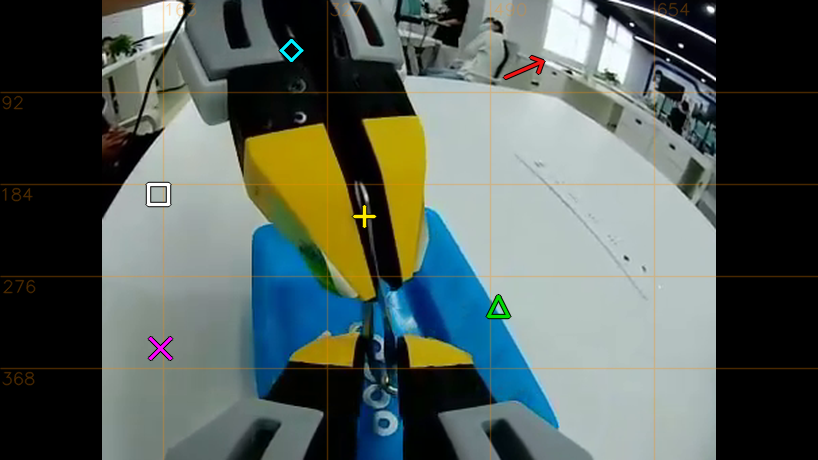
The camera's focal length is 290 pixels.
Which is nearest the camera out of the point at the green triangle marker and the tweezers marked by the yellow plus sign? The tweezers marked by the yellow plus sign is nearer.
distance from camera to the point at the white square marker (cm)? Roughly 22.6 cm.
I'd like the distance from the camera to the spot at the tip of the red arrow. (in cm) I'd estimate 270.4 cm.
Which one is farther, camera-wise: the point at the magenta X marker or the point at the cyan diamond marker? I think the point at the magenta X marker.
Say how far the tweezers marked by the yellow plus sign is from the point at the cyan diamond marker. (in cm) Around 5.5 cm, point to point.
